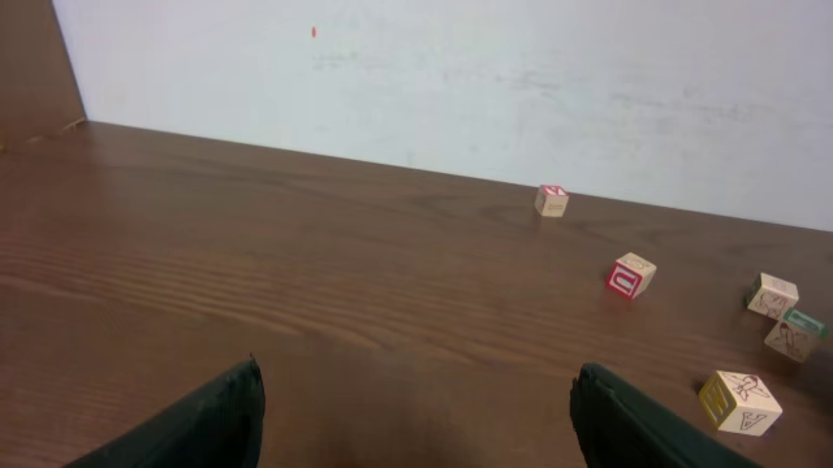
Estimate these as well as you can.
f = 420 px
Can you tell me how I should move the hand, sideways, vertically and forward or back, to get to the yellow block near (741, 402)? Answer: Head 21.4 centimetres right, 14.9 centimetres down and 13.0 centimetres forward.
